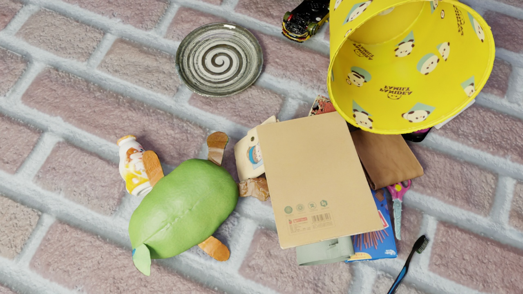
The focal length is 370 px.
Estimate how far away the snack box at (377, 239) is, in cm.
64.7
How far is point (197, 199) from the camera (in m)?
0.577
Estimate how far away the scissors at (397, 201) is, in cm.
64.8
